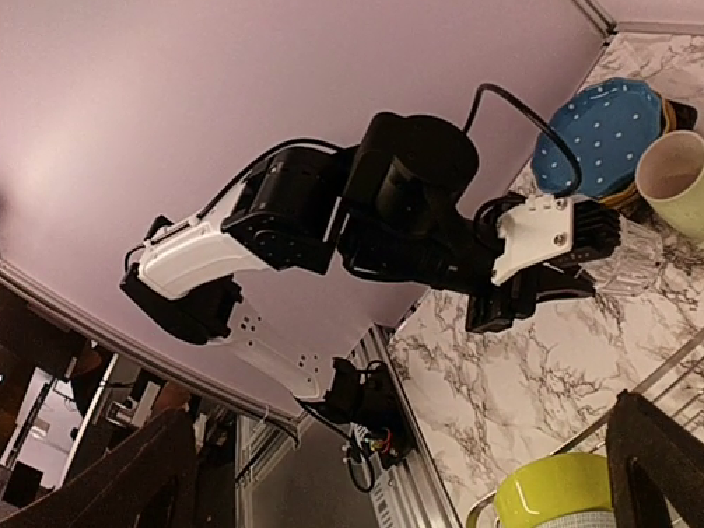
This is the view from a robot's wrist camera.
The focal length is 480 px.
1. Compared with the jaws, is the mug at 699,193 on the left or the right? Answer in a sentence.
To center on the mug at 699,193, the arm must translate right.
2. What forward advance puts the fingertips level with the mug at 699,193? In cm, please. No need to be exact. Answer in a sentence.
Only counting the approach direction, the mug at 699,193 is forward of the fingertip plane by 28 cm.
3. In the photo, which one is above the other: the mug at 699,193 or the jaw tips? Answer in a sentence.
In the photo, the mug at 699,193 is above the jaw tips.
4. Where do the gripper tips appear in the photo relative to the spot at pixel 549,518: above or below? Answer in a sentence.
In the photo, the gripper tips are above the spot at pixel 549,518.
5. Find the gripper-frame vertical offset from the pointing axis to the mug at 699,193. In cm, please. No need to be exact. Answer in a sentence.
For the arm to point straight at the mug at 699,193, its up/down shift in the end effector's frame is 8 cm down.
